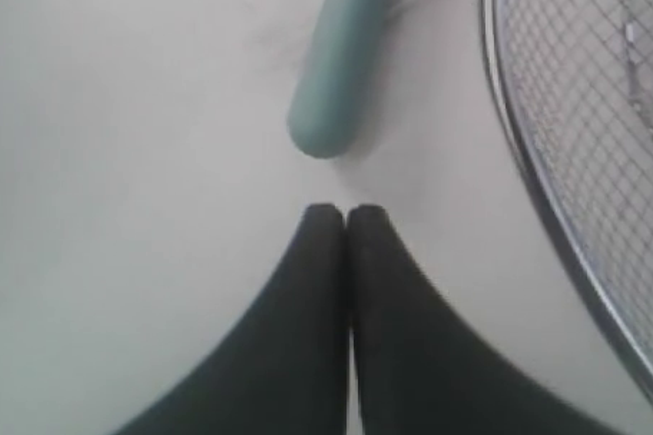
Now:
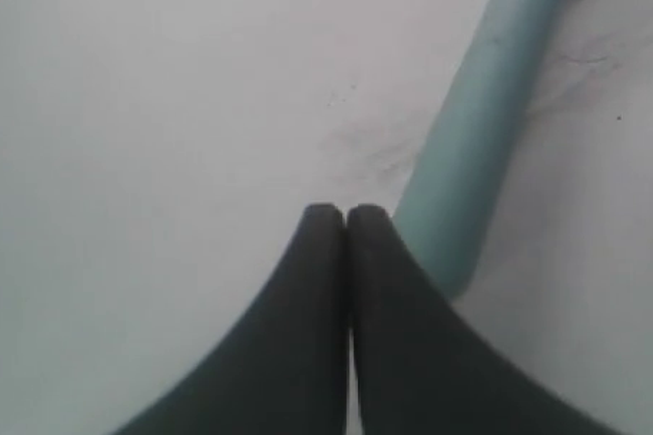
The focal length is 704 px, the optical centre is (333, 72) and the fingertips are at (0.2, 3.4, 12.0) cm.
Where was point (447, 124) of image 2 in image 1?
[323, 17]
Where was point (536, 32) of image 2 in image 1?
out of view
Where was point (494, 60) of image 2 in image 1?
out of view
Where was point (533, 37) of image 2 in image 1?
out of view
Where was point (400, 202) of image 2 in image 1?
[297, 88]
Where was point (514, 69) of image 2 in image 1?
out of view
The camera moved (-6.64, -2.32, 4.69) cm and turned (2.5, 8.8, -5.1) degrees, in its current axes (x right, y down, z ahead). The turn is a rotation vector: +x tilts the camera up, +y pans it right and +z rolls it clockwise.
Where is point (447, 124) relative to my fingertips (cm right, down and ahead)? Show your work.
Match in image 1: (323, 17)
Lens distortion: small
Corrected for the turn = (323, 17) rotated by (-2.5, -8.8, 5.1) degrees = (218, 42)
Parallax in x = 218 - 447 = -229 px
Pixels from centre = 218 - 333 = -115 px
Depth = (focal length · move right - pixels from centre · move ahead) / parallax = (704 · (-6.64) - (-115) · 4.69) / (-229) = (-4674.56 - (-539.35)) / (-229) = -4135.21 / (-229) = 18.1 cm
Right of the camera = (x - centre x) · depth / focal length = (447 - 333) · 18.1 / 704 = 2.9 cm
Down from the camera = (y - centre y) · depth / focal length = (124 - 72) · 18.1 / 704 = 1.3 cm
From the fingertips = (right, down, depth) - fingertips = (2.9, 1.3, 18.1) - (0.2, 3.4, 12.0) = (2.7, -2.1, 6.1) cm
Would the fingertips close on that exact spot? no
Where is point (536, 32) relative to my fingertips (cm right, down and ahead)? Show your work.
Match in image 1: out of view, so can't triangulate
Estimated depth ≈ 17.9 cm
Right of the camera = (x - centre x) · depth / focal length = (536 - 333) · 17.9 / 704 = 5.2 cm
Down from the camera = (y - centre y) · depth / focal length = (32 - 72) · 17.9 / 704 = -1.0 cm
From the fingertips = (right, down, depth) - fingertips = (5.2, -1.0, 17.9) - (0.2, 3.4, 12.0) = (5.0, -4.4, 5.9) cm
Would the fingertips close on that exact spot? no
